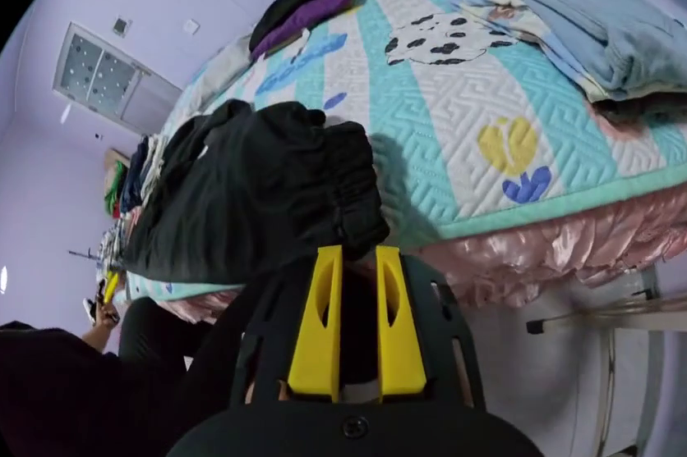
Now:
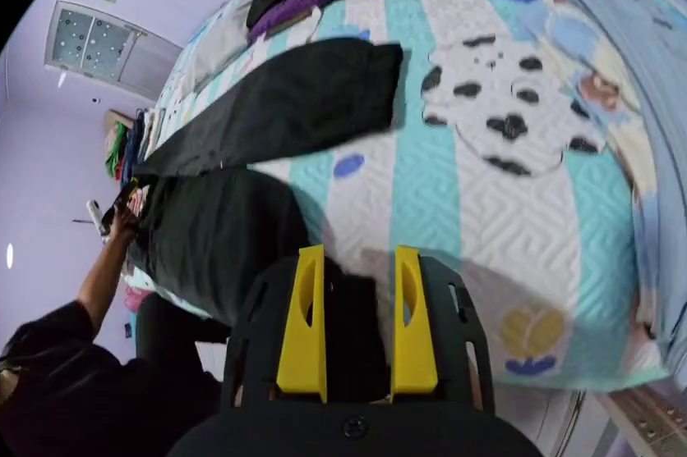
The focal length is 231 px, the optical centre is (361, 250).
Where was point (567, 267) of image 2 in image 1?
[513, 91]
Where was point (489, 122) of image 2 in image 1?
[432, 50]
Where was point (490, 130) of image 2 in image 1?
[433, 52]
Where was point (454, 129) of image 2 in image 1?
[409, 59]
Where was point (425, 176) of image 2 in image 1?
[392, 83]
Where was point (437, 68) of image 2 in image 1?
[395, 39]
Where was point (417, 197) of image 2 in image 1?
[388, 93]
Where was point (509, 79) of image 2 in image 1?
[444, 31]
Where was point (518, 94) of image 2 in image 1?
[451, 35]
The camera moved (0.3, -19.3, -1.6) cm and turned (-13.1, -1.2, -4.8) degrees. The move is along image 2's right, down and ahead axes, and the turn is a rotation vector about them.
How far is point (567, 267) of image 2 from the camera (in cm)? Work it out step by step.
Match in image 1: (513, 91)
Lens distortion: too large to triangulate
Depth by eye ≈ 14.2 cm
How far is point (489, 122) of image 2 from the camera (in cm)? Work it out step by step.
Match in image 1: (432, 50)
Lens distortion: too large to triangulate
Depth by eye ≈ 18.9 cm
